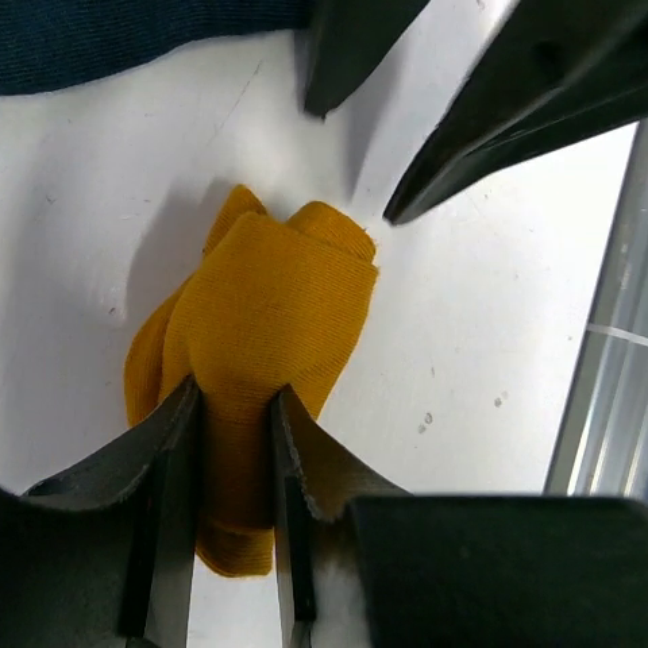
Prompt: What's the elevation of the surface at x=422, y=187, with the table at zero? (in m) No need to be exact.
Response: Its height is 0.05 m.

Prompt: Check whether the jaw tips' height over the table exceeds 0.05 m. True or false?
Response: false

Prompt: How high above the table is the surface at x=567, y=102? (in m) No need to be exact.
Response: Its height is 0.08 m.

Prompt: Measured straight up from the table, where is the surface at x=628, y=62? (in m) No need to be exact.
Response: It's 0.09 m up.

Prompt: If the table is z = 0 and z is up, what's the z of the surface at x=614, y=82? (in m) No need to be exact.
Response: It's 0.08 m up.

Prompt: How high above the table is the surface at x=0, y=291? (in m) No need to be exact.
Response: Its height is 0.00 m.

